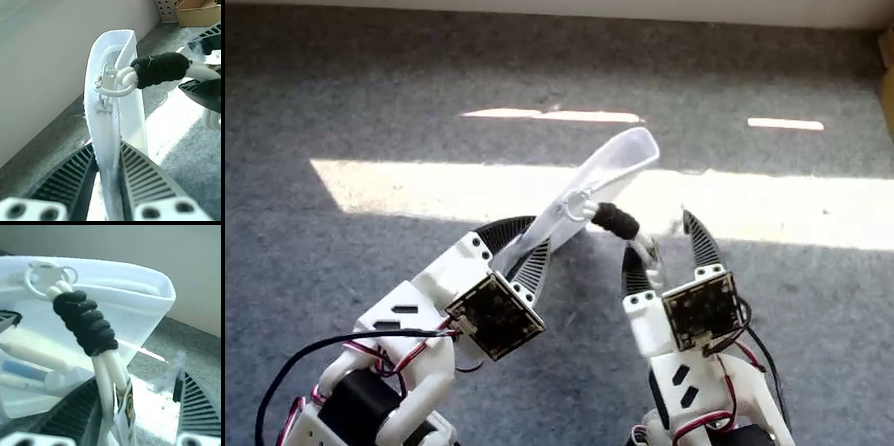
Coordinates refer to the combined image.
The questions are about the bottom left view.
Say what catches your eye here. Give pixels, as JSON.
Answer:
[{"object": "stationery", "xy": [31, 362]}]

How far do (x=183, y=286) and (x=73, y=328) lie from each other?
420 mm

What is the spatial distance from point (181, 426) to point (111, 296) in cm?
7.7

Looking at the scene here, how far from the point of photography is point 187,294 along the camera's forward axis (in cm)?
46.3

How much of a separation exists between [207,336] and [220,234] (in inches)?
8.66

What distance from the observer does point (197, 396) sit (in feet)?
0.33

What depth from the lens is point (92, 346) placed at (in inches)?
3.54

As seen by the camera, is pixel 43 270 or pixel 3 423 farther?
pixel 3 423

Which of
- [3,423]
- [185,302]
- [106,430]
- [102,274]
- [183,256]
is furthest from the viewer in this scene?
[185,302]

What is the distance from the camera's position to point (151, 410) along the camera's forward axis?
300mm

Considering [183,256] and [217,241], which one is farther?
[183,256]

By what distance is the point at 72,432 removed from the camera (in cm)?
7.8

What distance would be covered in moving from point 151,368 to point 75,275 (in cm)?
28.0

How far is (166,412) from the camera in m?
0.30

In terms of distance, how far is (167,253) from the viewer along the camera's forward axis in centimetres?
43.2

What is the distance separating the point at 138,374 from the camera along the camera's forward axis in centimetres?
34.9

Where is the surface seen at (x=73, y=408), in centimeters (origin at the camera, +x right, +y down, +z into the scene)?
(-1.5, 3.1, 9.0)

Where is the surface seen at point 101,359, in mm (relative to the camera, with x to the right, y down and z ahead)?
(-4, 11, 91)
